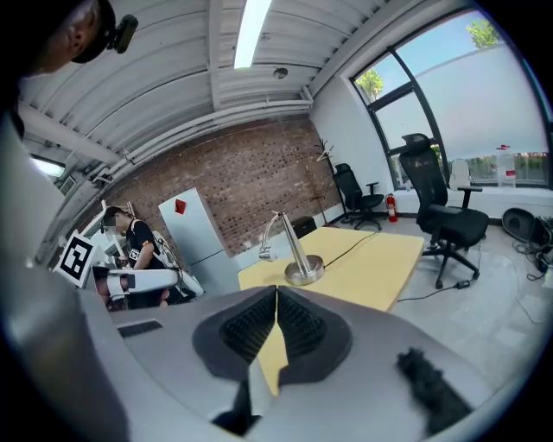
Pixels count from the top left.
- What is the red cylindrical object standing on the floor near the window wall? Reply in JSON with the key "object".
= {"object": "fire extinguisher"}
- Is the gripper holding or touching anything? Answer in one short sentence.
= No, the gripper does not appear to be holding anything.
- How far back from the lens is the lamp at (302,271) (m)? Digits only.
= 0.43
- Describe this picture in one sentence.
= A fisheye view past a gripper's dark jaws shows a room with a brick wall, a light yellow table with a silver lamp-like object on it, black office chairs by large windows, and people at the left.
